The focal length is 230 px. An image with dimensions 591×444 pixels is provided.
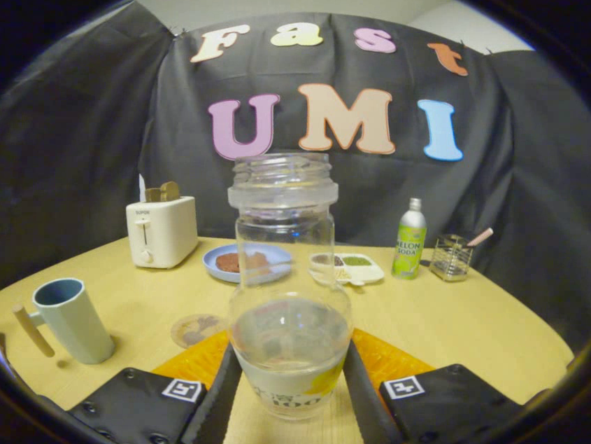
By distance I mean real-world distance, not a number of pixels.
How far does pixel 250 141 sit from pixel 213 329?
0.796 meters

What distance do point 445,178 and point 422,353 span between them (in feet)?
2.450

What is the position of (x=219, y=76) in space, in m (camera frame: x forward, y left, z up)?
(0.855, 0.365, 0.820)

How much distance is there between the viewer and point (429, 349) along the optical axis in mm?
227

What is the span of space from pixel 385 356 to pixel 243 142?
0.926 m

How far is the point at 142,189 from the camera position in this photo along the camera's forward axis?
99.1 cm

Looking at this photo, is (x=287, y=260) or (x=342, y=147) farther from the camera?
(x=342, y=147)

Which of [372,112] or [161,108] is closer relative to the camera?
[372,112]

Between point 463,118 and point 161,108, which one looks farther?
point 161,108

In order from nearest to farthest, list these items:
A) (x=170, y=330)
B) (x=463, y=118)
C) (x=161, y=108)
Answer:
(x=170, y=330) < (x=463, y=118) < (x=161, y=108)

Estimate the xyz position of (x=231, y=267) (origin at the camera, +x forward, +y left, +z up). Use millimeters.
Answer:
(455, 134, -106)

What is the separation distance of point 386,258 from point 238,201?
0.557m

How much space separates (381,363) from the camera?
0.085 metres

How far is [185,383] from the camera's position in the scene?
0.060m

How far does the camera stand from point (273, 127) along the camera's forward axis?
82.8 centimetres

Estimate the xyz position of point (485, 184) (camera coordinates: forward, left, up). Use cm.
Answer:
(67.7, -76.3, 19.3)

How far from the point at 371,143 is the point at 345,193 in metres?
0.240

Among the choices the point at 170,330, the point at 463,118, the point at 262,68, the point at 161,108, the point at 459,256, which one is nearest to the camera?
the point at 170,330

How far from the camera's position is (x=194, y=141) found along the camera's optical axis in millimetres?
903

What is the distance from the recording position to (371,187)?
78.6 centimetres

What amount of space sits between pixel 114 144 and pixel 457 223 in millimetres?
1524

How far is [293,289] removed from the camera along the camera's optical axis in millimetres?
92

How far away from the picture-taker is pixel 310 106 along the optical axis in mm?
789
